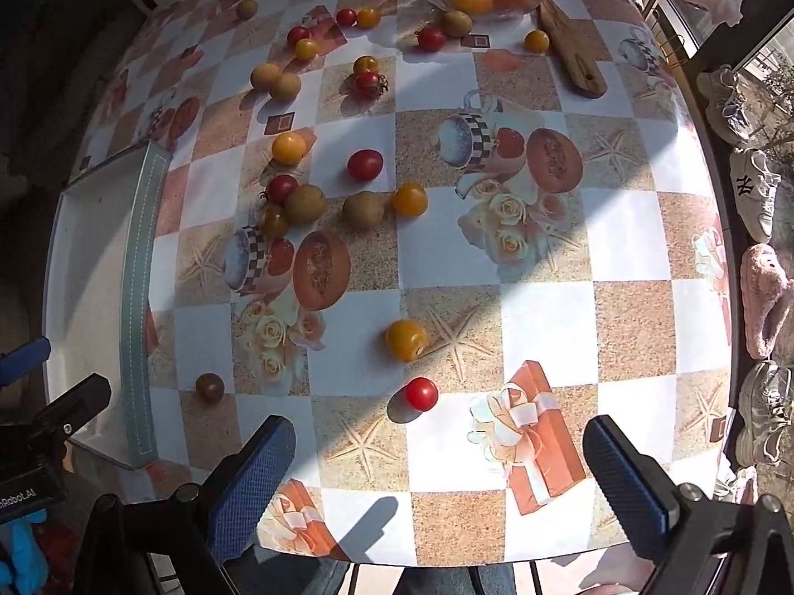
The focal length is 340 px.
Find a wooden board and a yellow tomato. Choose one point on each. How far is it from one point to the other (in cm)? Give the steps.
Wooden board: pixel (568, 53), depth ≈ 20.4 cm
Yellow tomato: pixel (406, 340), depth ≈ 19.2 cm
Offset across the image ≈ 26.5 cm
Depth offset = 20.4 - 19.2 = 1.2 cm
Straight-line distance = sqrt(offset across the image^2 + depth offset^2) = sqrt(26.5^2 + 1.2^2) = 26.5 cm
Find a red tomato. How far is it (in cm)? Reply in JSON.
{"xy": [421, 394], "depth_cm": 19.3}
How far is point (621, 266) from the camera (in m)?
0.204
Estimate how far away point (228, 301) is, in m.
0.216
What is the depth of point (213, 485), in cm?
6.5
